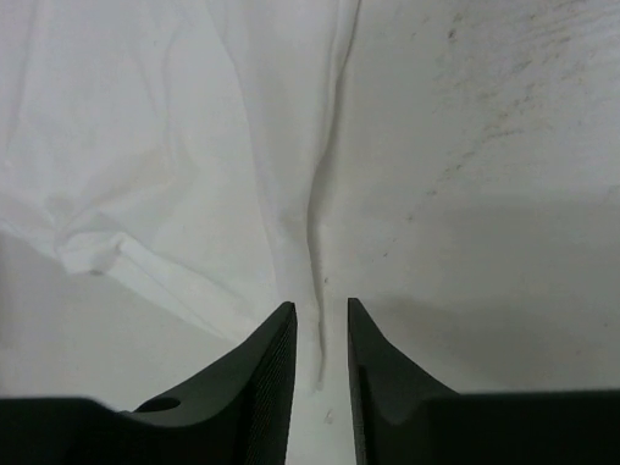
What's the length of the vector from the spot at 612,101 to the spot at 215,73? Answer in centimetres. 15.2 cm
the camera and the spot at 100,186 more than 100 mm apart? Yes
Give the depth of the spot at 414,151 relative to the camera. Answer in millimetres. 159 mm
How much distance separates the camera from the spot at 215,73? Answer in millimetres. 210 mm
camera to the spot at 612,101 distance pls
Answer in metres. 0.122 m
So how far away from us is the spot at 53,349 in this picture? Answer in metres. 0.360 m
